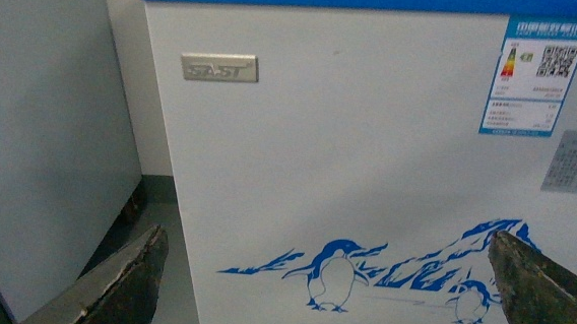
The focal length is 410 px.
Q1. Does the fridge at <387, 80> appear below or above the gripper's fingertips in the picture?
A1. above

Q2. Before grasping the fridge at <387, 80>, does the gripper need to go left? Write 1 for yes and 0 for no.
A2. 0

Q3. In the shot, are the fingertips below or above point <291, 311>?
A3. above

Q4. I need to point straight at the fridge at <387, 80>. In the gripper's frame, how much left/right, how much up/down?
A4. right 7.6 centimetres / down 5.1 centimetres

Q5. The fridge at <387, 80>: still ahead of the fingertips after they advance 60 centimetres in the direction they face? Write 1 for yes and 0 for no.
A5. 0

